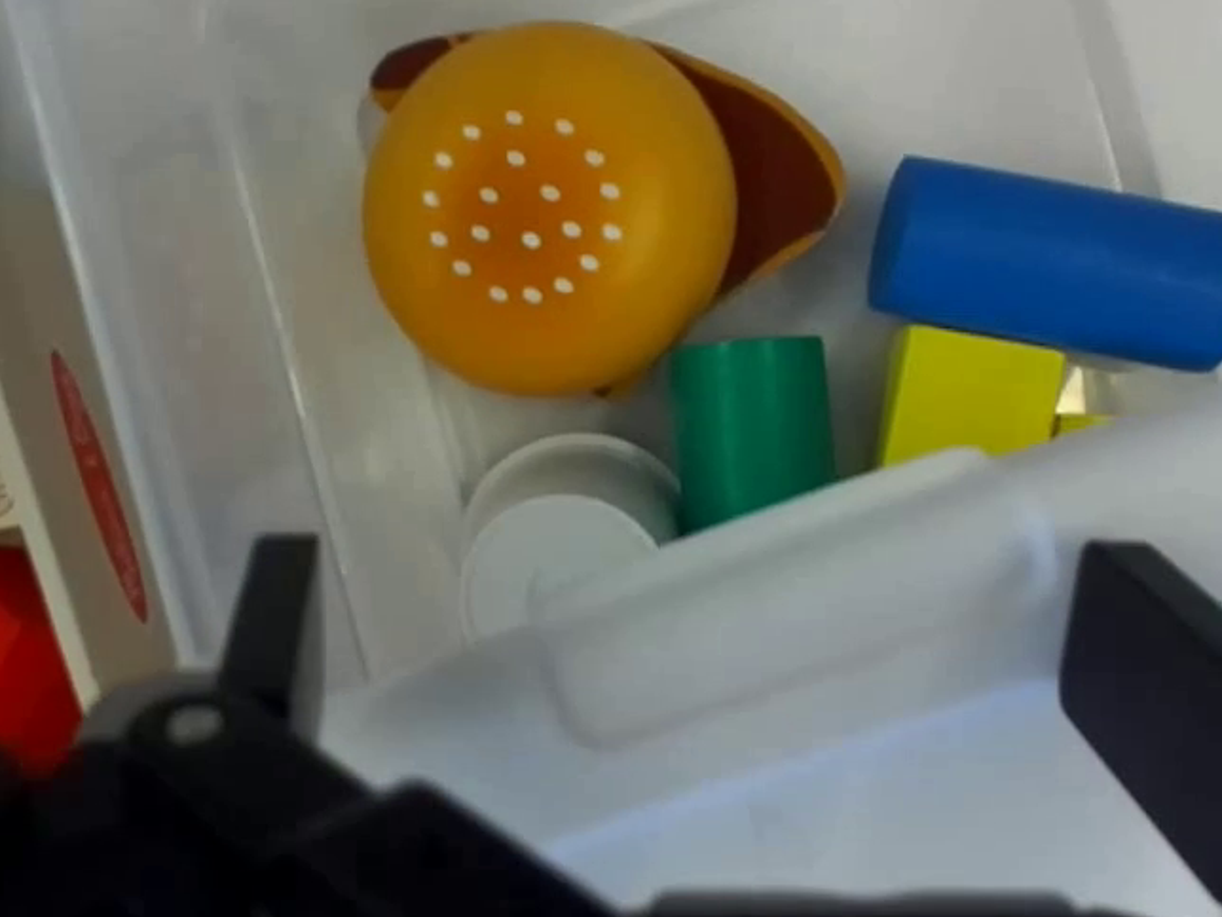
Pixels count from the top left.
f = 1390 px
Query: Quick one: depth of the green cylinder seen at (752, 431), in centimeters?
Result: 25.0 cm.
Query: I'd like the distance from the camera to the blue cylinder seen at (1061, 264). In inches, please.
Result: 9.6 in.
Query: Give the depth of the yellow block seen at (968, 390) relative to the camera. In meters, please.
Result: 0.258 m.
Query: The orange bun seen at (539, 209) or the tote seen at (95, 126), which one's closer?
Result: The tote.
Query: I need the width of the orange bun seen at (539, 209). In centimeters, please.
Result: 7.0 cm.
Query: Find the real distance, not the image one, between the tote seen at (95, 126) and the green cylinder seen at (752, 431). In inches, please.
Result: 4.9 in.
